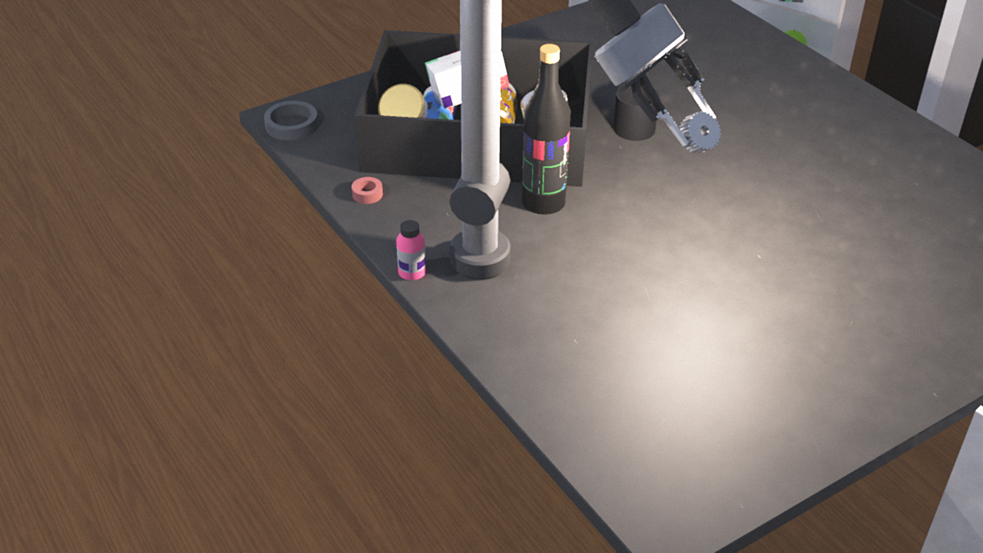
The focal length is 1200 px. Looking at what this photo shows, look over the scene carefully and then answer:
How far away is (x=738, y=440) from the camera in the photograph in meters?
1.68

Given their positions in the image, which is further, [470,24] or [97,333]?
[97,333]

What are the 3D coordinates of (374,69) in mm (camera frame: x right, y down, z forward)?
(-214, -378, 2201)

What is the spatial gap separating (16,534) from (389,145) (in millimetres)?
1347

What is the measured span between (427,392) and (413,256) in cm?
119.7

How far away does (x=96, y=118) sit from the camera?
400.0 cm

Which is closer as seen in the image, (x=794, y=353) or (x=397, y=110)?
(x=794, y=353)

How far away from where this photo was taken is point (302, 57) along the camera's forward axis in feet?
14.13

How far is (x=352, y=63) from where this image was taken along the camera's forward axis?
427.6cm

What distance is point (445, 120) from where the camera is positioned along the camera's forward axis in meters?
2.07

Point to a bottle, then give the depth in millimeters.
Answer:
[411, 251], 1898 millimeters

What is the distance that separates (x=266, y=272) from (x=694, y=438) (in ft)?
6.46

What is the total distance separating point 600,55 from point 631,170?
1.787 ft

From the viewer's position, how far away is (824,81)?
2402mm

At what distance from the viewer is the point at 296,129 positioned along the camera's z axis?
2.22 m

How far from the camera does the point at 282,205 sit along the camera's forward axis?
3.65 metres

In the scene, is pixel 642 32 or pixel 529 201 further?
pixel 529 201

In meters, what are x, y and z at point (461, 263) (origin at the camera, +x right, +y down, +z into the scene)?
(-0.047, -0.021, 1.926)
